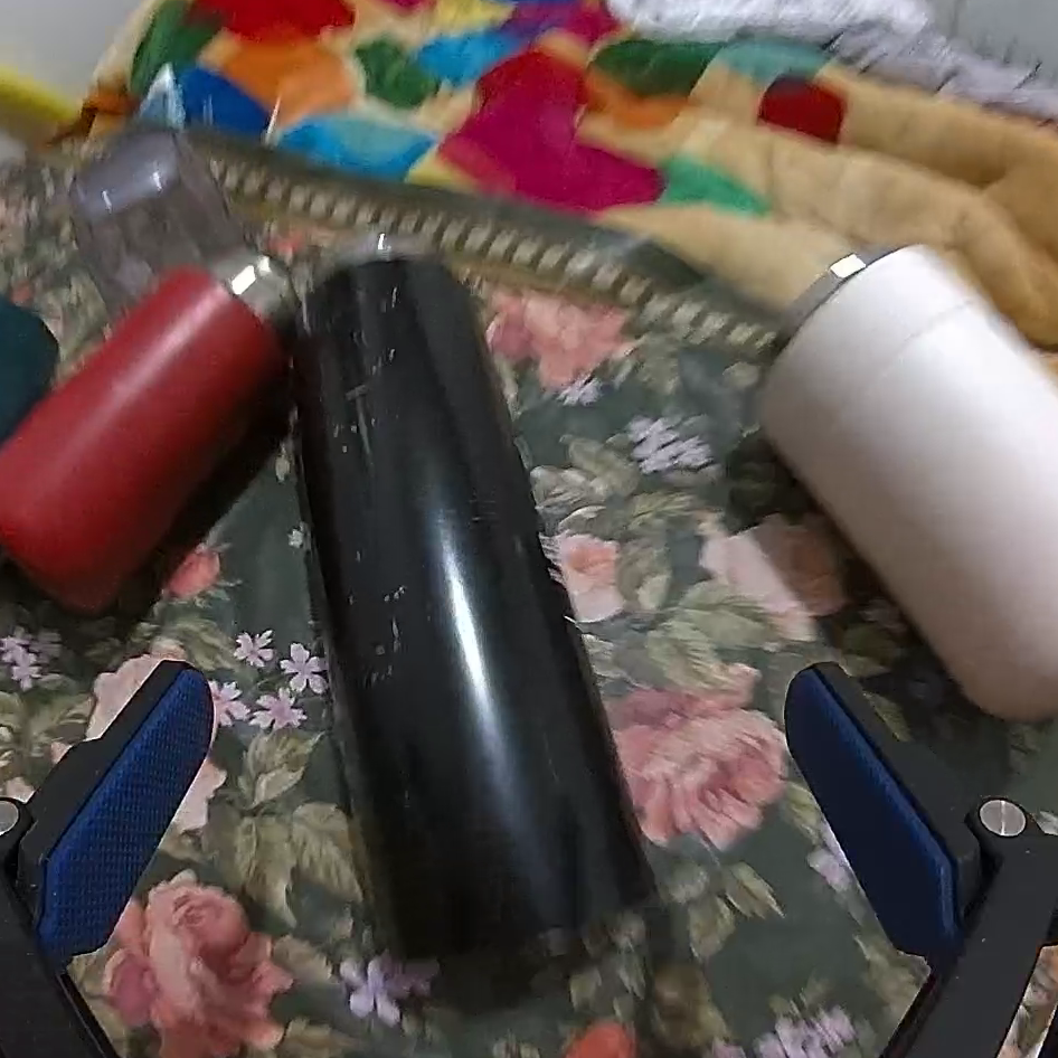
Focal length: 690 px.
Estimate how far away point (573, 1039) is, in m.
0.140
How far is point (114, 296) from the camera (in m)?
0.231
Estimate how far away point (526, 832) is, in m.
0.123
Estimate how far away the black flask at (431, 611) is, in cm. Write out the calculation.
Real size ≈ 5.6 cm
Edges: (329, 642), (555, 575)
Size in the image = √((555 − 329)² + (642 − 575)²) = 236 px
Distance = focal length × real size ÷ size in the image = 690 × 5.6 ÷ 236 = 16.4 cm
